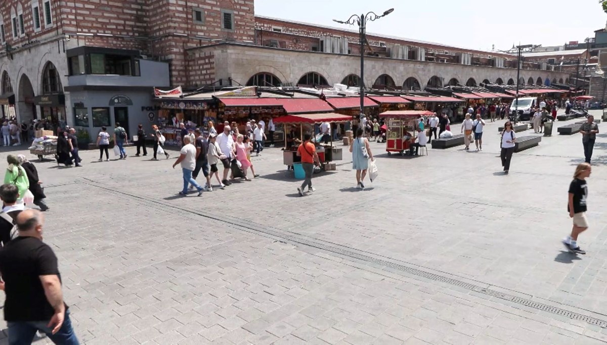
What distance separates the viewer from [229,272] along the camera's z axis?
6.18 metres

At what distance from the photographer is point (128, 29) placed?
92.3 feet

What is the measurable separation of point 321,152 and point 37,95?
22827 millimetres

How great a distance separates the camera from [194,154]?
11047 millimetres

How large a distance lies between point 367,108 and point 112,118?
52.1 ft

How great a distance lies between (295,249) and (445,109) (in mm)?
34628

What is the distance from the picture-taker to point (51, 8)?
25.6 metres

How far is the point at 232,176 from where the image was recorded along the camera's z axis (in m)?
13.5

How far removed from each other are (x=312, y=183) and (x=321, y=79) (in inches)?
799

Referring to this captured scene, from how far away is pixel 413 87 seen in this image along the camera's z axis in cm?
4050

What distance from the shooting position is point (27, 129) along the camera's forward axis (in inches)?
1178

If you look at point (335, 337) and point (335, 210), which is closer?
point (335, 337)

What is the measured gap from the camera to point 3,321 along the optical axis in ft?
15.9

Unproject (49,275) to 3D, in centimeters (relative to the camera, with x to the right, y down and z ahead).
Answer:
(-184, 74, 321)

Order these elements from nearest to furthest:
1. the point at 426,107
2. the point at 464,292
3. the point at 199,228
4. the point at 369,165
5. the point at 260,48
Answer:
the point at 464,292 < the point at 199,228 < the point at 369,165 < the point at 260,48 < the point at 426,107

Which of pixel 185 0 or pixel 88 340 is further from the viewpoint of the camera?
pixel 185 0

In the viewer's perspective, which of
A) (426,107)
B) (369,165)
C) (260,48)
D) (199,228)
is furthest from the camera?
(426,107)

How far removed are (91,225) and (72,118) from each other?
18858 millimetres

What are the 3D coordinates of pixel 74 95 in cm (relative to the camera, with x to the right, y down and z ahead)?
(-1263, -426, 2450)

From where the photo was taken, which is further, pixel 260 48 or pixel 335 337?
pixel 260 48

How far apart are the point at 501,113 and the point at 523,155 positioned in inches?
1013

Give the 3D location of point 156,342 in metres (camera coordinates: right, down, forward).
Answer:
(-1.45, 1.68, 4.39)

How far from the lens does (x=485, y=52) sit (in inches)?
2454
